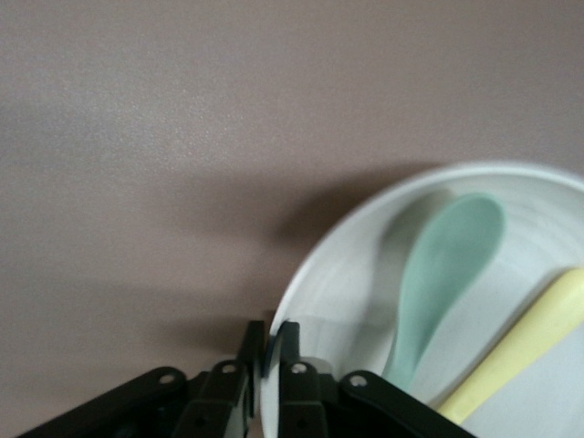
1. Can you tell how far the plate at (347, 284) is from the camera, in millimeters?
Approx. 168 millimeters
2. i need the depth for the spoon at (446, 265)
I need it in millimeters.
Approx. 165 millimeters
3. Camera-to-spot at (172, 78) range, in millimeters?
Approx. 153 millimeters
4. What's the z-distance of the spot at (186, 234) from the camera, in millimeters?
Approx. 163 millimeters
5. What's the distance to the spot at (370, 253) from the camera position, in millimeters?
Approx. 166 millimeters
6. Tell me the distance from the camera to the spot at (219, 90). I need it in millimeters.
Approx. 155 millimeters
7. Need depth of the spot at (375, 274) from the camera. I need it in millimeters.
Approx. 168 millimeters
